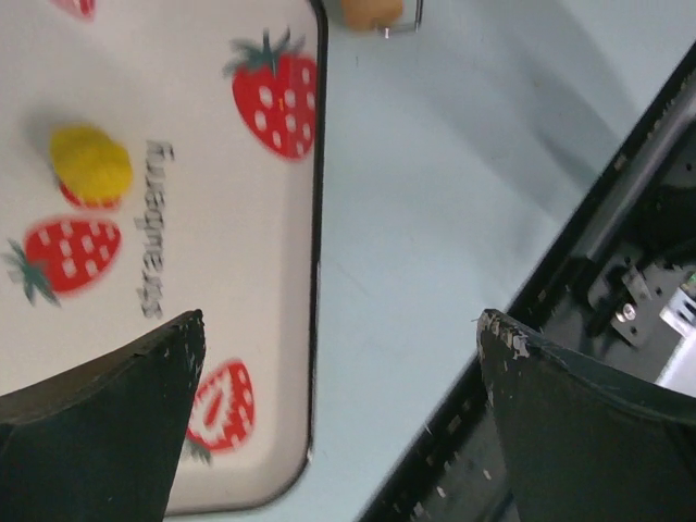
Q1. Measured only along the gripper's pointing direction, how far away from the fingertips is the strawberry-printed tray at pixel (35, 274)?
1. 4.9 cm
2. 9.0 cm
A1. 2

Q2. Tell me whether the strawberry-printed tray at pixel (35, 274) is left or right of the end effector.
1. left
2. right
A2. 1

